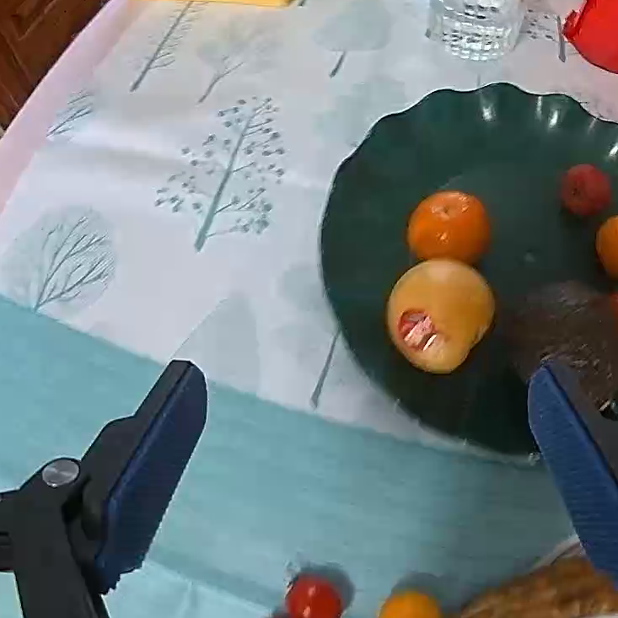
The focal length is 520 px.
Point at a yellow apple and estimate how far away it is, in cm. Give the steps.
Pixel: (438, 315)
Opposite edges: (399, 352), (478, 273)
Size in the image = sqrt((478 - 399)^2 + (352 - 273)^2) = 112 px
Actual size: about 5.5 cm
Depth = focal length * actual size / size in the image = 520 * 5.5 / 112 = 25.5 cm
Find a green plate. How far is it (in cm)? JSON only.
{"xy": [357, 204], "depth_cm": 30.8}
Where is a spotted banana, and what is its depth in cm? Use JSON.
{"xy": [534, 600], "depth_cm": 19.0}
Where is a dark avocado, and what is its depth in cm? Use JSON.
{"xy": [572, 335], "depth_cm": 22.5}
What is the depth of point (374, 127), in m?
0.325
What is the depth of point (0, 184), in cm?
34.7
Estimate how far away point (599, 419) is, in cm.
8.9
